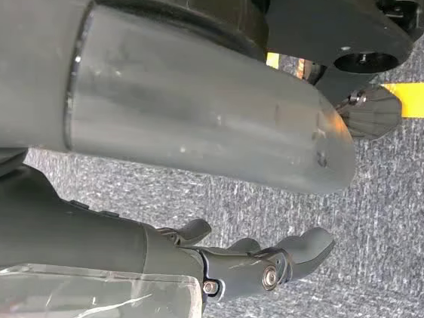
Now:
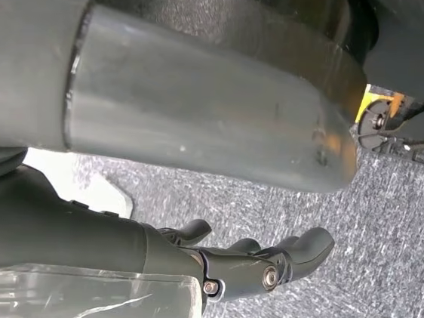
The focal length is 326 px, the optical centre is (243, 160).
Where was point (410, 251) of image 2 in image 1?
[341, 214]
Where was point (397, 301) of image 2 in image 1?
[341, 261]
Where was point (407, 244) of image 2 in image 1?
[337, 209]
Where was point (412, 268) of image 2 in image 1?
[345, 229]
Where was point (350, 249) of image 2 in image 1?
[291, 228]
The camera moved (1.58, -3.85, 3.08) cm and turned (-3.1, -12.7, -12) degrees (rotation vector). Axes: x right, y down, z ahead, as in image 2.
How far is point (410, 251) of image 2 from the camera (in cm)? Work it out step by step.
Same point in image 1: (341, 214)
Lens distortion: small
Corrected for the turn = (341, 214) rotated by (3.1, 12.7, 12) degrees = (412, 229)
Parallax in y = 229 - 251 = -22 px
Pixels from centre = 229 - 160 = 69 px
Depth = (focal length × move down - pixels from centre × move ahead) / parallax = (326 × (-3.85) - 69 × 3.08) / (-22) = (-1255.1 - 212.52) / (-22) = -1467.62 / (-22) = 66.7 cm
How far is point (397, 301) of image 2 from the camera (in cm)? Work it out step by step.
Same point in image 1: (341, 261)
Lens distortion: small
Corrected for the turn = (341, 261) rotated by (3.1, 12.7, 12) degrees = (400, 277)
Parallax in y = 277 - 301 = -24 px
Pixels from centre = 277 - 160 = 117 px
Depth = (focal length × move down - pixels from centre × move ahead) / parallax = (326 × (-3.85) - 117 × 3.08) / (-24) = (-1255.1 - 360.36) / (-24) = -1615.46 / (-24) = 67.3 cm
